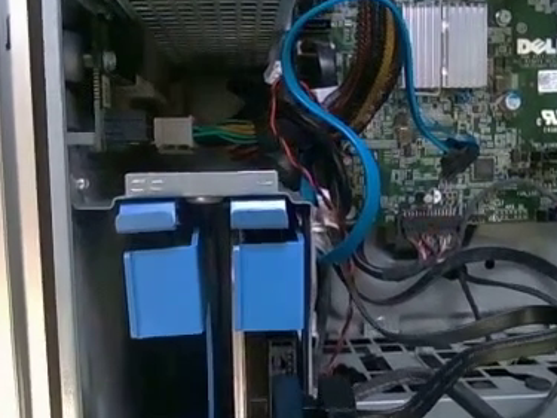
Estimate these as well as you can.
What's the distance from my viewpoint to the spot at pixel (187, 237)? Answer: It's about 18 cm away.
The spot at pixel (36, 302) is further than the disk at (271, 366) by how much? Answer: 15 cm more distance.
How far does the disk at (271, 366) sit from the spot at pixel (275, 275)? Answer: I'd say 3 cm.
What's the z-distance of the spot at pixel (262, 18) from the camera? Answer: That's 19 cm.
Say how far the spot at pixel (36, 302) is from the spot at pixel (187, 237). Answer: That's roughly 19 cm.
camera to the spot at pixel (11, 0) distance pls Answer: It's 31 cm away.
